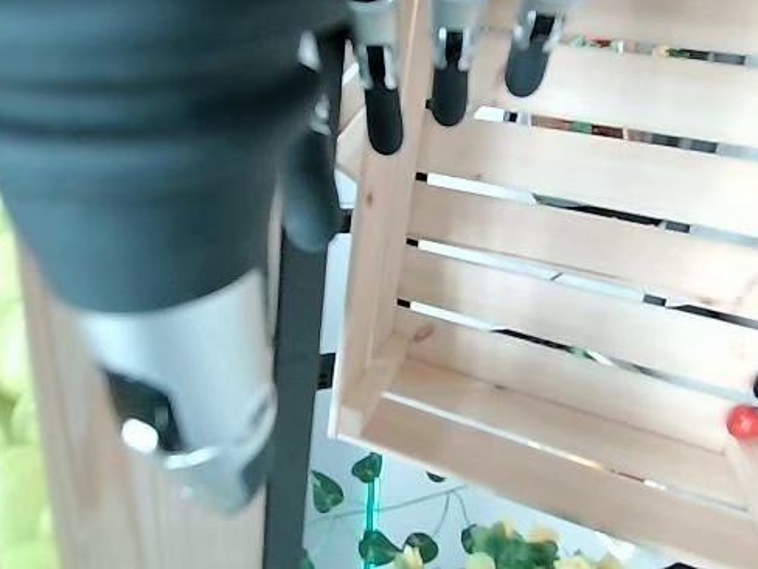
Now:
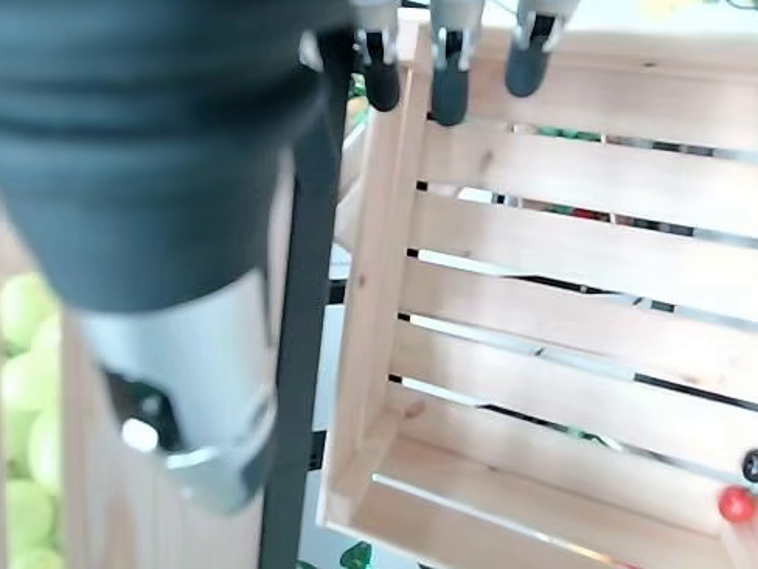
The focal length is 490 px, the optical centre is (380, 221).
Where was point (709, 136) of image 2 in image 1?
[746, 43]
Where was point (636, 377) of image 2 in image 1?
[646, 298]
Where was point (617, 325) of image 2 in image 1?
[631, 248]
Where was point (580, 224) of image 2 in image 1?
[595, 142]
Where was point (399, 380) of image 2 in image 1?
[408, 304]
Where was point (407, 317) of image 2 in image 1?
[416, 243]
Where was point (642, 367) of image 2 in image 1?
[654, 289]
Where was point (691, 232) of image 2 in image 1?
[715, 148]
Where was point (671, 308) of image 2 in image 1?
[687, 228]
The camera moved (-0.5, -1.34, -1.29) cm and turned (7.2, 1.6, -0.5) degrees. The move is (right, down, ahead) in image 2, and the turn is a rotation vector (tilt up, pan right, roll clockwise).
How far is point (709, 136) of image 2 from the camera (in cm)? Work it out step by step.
In image 1: (746, 43)
Lens distortion: small
With the camera's turn undone = (746, 43) rotated by (-7.2, -1.6, 0.5) degrees = (714, 116)
Shift in y = 116 - 136 = -20 px
Pixels from centre = 116 - 221 = -105 px
Depth = (focal length · move down - pixels from centre · move ahead) / shift = (490 · (-1.34) - (-105) · (-1.29)) / (-20) = (-656.6 - 135.45) / (-20) = -792.05 / (-20) = 39.6 cm
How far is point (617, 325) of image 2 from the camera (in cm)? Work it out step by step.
In image 1: (631, 248)
Lens distortion: small
With the camera's turn undone = (631, 248) rotated by (-7.2, -1.6, 0.5) degrees = (617, 312)
Shift in y = 312 - 325 = -13 px
Pixels from centre = 312 - 221 = 91 px
Depth = (focal length · move down - pixels from centre · move ahead) / shift = (490 · (-1.34) - 91 · (-1.29)) / (-13) = (-656.6 - (-117.39)) / (-13) = -539.21 / (-13) = 41.5 cm
